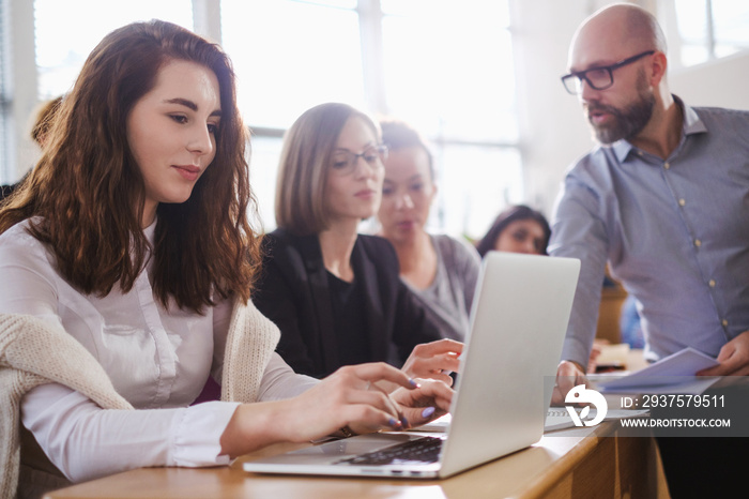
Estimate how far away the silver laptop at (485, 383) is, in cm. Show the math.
Edges: (324, 476), (577, 259)
Physical span ≈ 38.2 cm
Span in the image = √((577 − 324)² + (476 − 259)²) = 333 px
Focal length ≈ 740 px
Depth = focal length × physical span ÷ span in the image = 740 × 38.2 ÷ 333 = 84.9 cm
